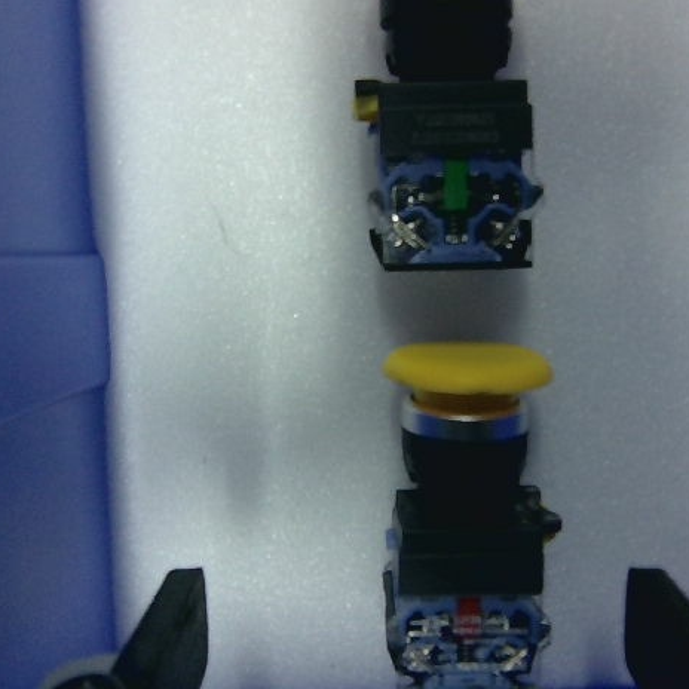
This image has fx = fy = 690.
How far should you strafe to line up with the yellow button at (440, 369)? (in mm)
I'd say 4 mm right.

